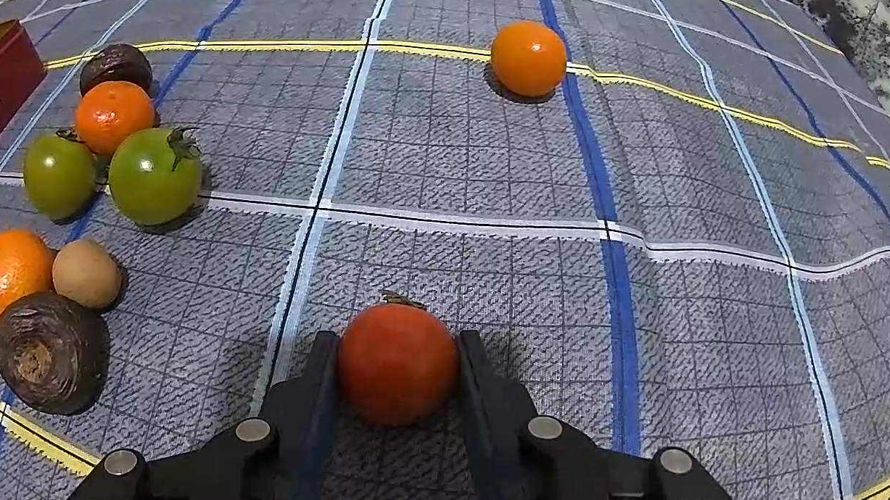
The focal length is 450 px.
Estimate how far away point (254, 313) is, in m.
0.135
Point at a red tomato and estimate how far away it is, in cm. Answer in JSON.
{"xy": [396, 351], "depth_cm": 10.0}
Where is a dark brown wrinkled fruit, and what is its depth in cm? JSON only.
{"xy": [49, 345], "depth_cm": 10.4}
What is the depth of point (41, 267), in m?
0.121
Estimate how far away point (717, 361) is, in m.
0.118
